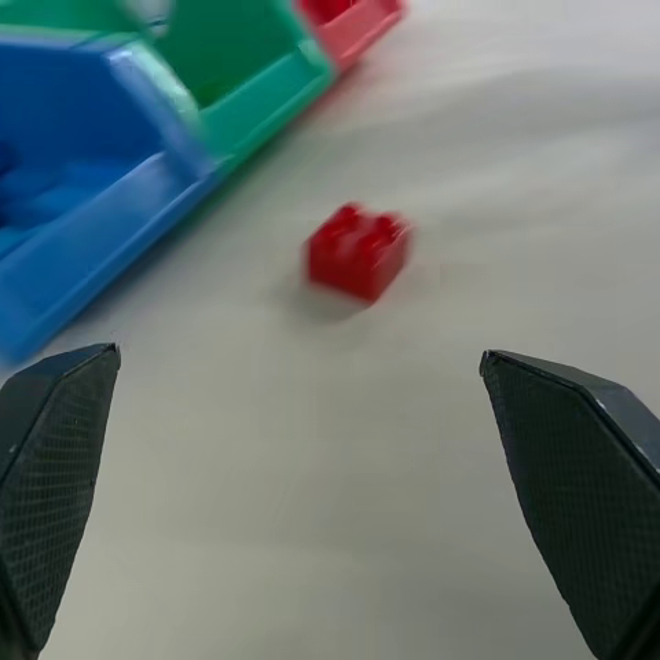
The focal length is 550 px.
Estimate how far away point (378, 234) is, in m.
0.210
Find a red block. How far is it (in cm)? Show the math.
Position in the image: (356, 253)
Edges: (314, 234), (402, 266)
Size in pixels = √((402 − 314)² + (266 − 234)²) = 94 px
True size ≈ 3.8 cm
Depth = focal length × true size ÷ size in pixels = 550 × 3.8 ÷ 94 = 22.2 cm
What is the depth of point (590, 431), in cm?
7.1
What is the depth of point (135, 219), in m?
0.204
